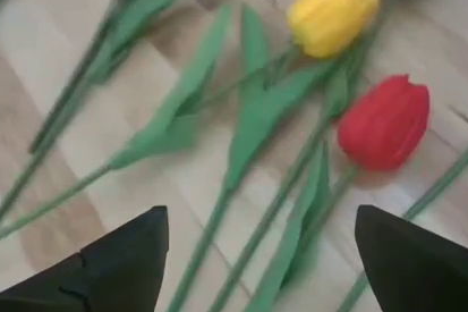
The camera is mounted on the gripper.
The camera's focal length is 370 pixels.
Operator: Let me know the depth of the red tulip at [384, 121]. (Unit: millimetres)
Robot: 160 millimetres
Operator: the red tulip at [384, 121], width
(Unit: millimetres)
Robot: 45 millimetres
